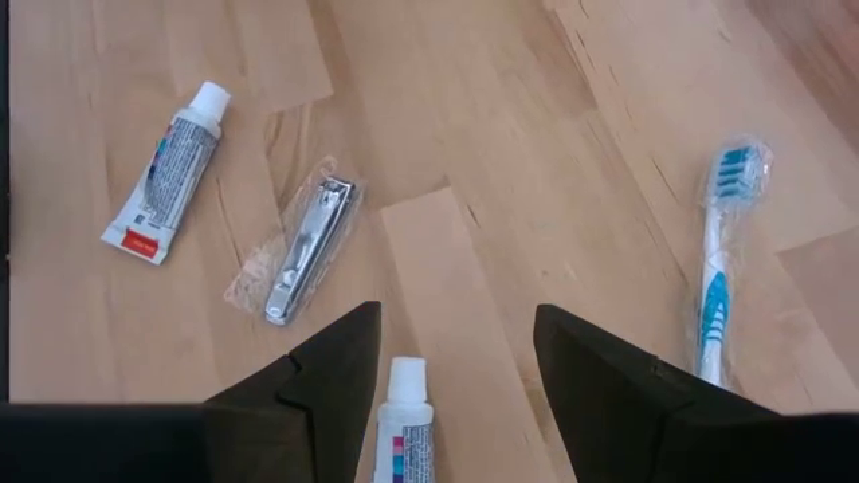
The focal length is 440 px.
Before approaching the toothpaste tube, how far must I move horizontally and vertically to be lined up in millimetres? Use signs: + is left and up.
[148, 10]
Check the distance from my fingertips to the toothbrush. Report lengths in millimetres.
163
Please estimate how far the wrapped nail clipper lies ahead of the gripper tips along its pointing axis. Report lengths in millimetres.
110
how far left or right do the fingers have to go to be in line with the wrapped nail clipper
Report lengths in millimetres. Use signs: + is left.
73
